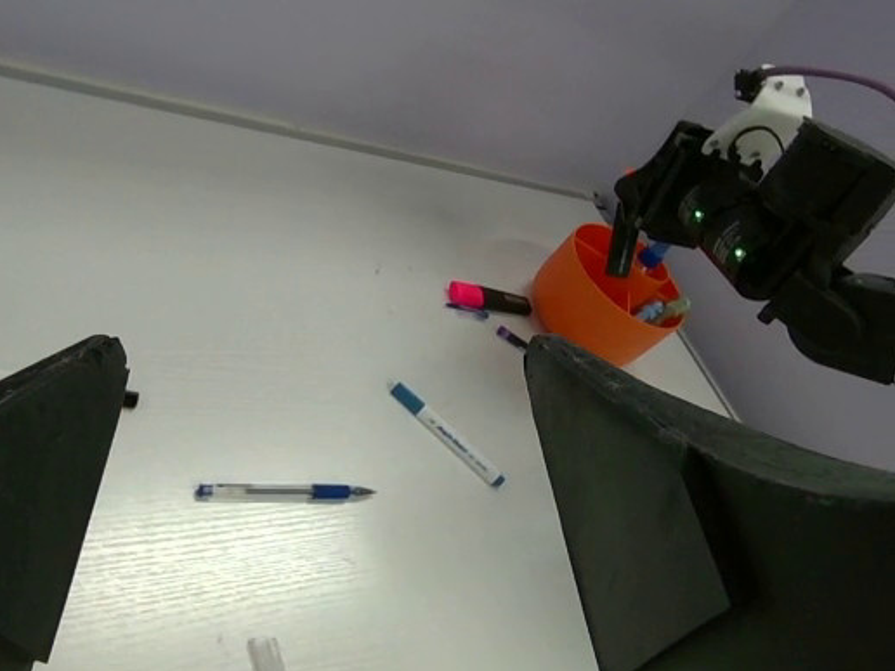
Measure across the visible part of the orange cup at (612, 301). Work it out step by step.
Physical size ≈ 14.0 cm
Edge pixels: (549, 258), (663, 337)
Size in the image = √((663 - 549)² + (337 - 258)²) = 139 px
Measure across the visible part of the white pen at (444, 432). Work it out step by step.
Physical size ≈ 12.3 cm
Edge pixels: (392, 385), (500, 483)
Size in the image = √((500 - 392)² + (483 - 385)²) = 146 px
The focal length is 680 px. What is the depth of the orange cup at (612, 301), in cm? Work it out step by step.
Depth = focal length × physical size / size in the image = 680 × 14.0 / 139 = 68.5 cm
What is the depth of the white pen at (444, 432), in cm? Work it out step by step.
Depth = focal length × physical size / size in the image = 680 × 12.3 / 146 = 57.3 cm
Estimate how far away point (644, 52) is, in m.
0.867
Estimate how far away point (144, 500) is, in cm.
43.4
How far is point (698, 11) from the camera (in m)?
0.836
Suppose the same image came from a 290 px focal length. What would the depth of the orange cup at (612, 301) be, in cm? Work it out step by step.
Depth = focal length × physical size / size in the image = 290 × 14.0 / 139 = 29.2 cm
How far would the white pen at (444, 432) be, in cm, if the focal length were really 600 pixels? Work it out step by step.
Depth = focal length × physical size / size in the image = 600 × 12.3 / 146 = 50.5 cm
